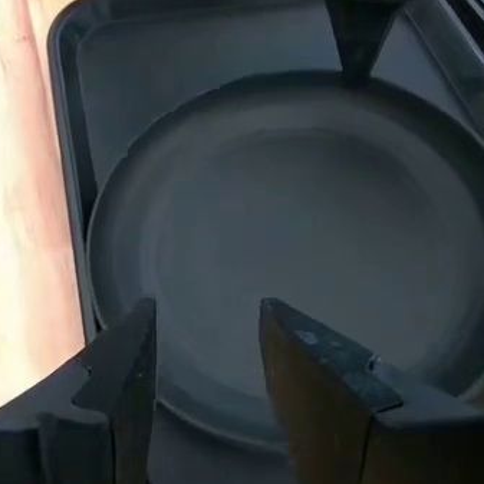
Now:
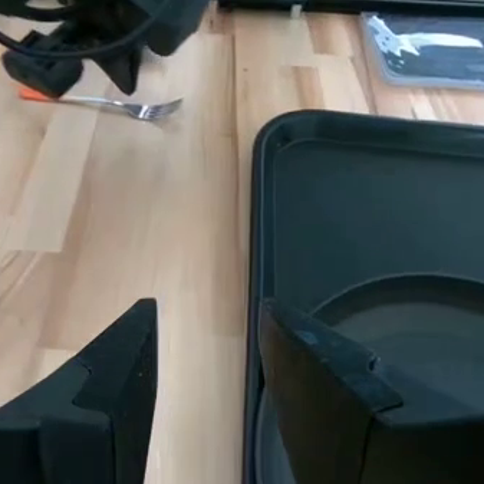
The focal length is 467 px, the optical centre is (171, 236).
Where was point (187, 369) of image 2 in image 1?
[28, 289]
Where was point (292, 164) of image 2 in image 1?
[96, 53]
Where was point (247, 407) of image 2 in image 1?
[84, 306]
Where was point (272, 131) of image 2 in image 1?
[65, 23]
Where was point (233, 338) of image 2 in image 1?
[66, 246]
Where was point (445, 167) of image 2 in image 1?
[247, 19]
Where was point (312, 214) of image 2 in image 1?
[124, 102]
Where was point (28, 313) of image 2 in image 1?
out of view
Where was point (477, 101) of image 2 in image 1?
out of view
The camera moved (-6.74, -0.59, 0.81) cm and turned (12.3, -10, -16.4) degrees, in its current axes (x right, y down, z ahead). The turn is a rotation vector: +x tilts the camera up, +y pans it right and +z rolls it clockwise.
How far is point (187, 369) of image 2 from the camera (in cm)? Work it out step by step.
Match in image 1: (28, 289)
Lens distortion: small
Without the rotation = (28, 289) rotated by (-12.3, 10, 16.4) degrees = (86, 357)
Parallax in x = 86 - 187 = -101 px
Pixels from centre = 86 - 171 = -85 px
Depth = (focal length × move right - pixels from centre × move ahead) / parallax = (467 × (-6.74) - (-85) × 0.81) / (-101) = (-3147.58 - (-68.85)) / (-101) = -3078.73 / (-101) = 30.5 cm
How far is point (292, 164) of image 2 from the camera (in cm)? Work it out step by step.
Match in image 1: (96, 53)
Lens distortion: small
Without the rotation = (96, 53) rotated by (-12.3, 10, 16.4) degrees = (217, 159)
Parallax in x = 217 - 292 = -75 px
Pixels from centre = 217 - 171 = 46 px
Depth = (focal length × move right - pixels from centre × move ahead) / parallax = (467 × (-6.74) - 46 × 0.81) / (-75) = (-3147.58 - 37.26) / (-75) = -3184.84 / (-75) = 42.5 cm
